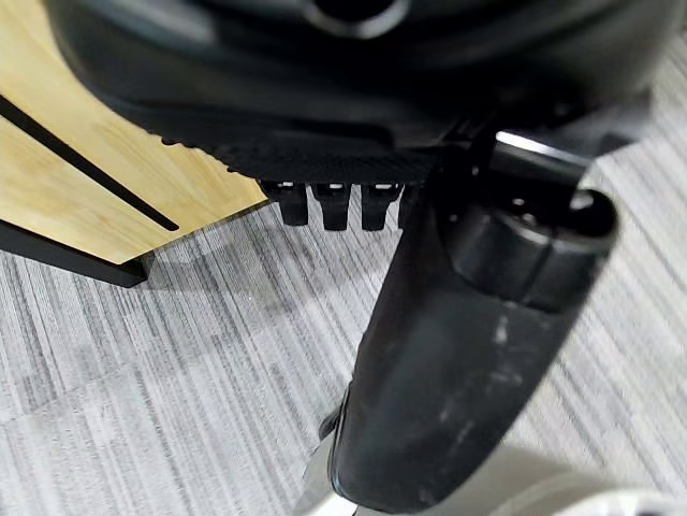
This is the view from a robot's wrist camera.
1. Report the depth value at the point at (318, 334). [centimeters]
58.3 cm
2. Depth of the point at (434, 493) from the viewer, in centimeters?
8.8 cm
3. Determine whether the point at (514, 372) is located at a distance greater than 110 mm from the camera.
no
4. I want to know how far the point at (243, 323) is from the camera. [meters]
0.590 m
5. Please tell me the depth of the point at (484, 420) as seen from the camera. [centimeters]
6.9 cm
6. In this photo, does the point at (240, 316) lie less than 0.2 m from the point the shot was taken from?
no
